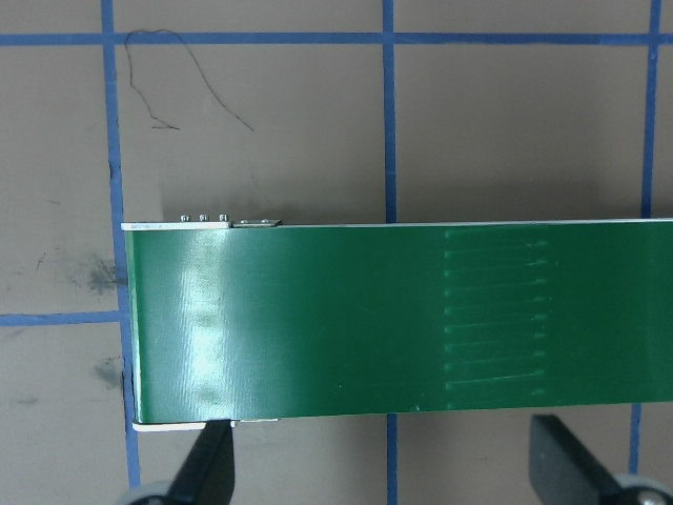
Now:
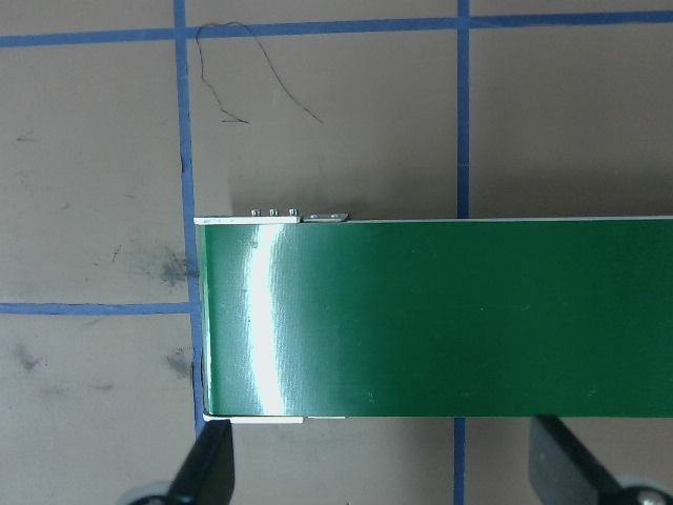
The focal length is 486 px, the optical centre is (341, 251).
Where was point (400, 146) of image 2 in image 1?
[330, 154]
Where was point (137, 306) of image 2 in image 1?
[63, 316]
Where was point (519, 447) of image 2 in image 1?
[448, 442]
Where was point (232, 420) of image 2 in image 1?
[165, 427]
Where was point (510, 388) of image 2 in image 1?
[435, 384]
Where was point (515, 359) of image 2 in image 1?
[439, 356]
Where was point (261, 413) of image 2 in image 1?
[194, 420]
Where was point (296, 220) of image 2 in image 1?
[226, 225]
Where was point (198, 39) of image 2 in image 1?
[126, 45]
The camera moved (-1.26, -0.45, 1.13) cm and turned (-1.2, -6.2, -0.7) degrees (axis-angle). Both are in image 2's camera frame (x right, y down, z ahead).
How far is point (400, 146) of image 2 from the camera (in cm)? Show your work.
In image 1: (330, 154)
Lens distortion: small
Corrected for the turn = (330, 154) rotated by (1.2, 6.2, 0.7) degrees = (384, 143)
Shift in x = 384 - 400 = -16 px
Pixels from centre = 384 - 341 = 43 px
Depth = (focal length · move right - pixels from centre · move ahead) / shift = (486 · (-1.26) - 43 · 1.13) / (-16) = (-612.36 - 48.59) / (-16) = -660.95 / (-16) = 41.3 cm
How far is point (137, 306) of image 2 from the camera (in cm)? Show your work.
In image 1: (63, 316)
Lens distortion: small
Corrected for the turn = (63, 316) rotated by (1.2, 6.2, 0.7) degrees = (129, 300)
Shift in x = 129 - 137 = -8 px, too small to triangulate
Estimated depth ≈ 44.9 cm
